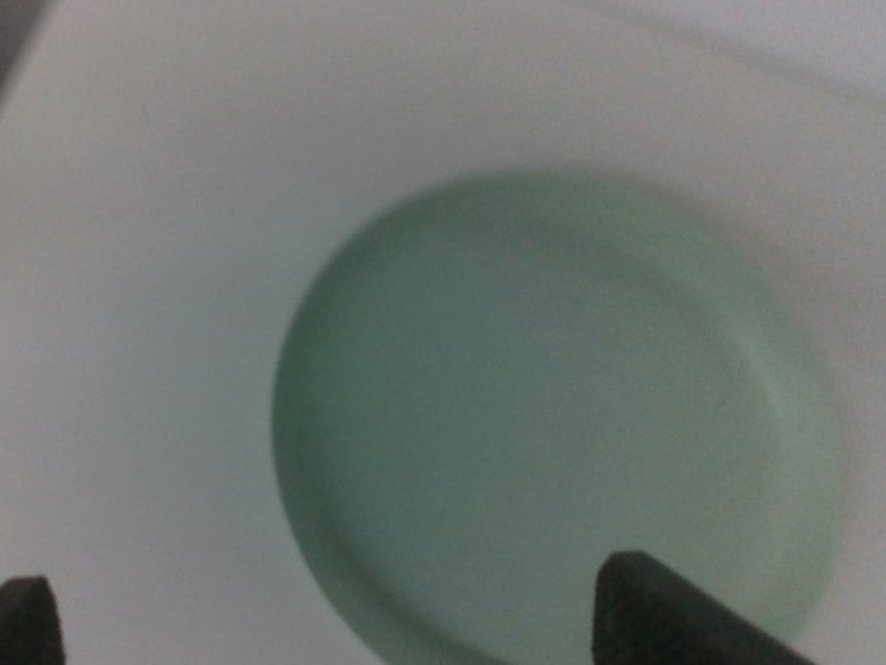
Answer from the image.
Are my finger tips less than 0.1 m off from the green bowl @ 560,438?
No
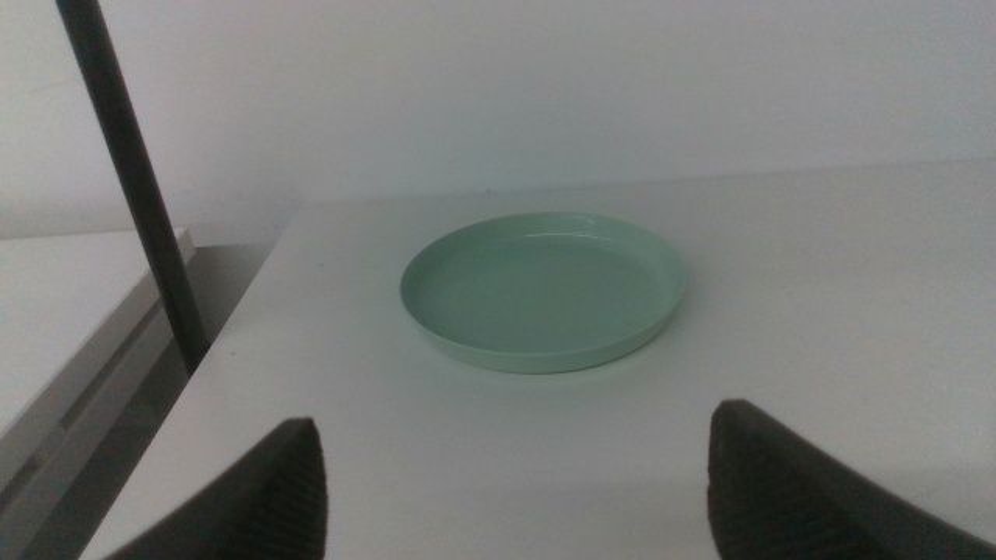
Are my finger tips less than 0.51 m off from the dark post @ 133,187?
Yes
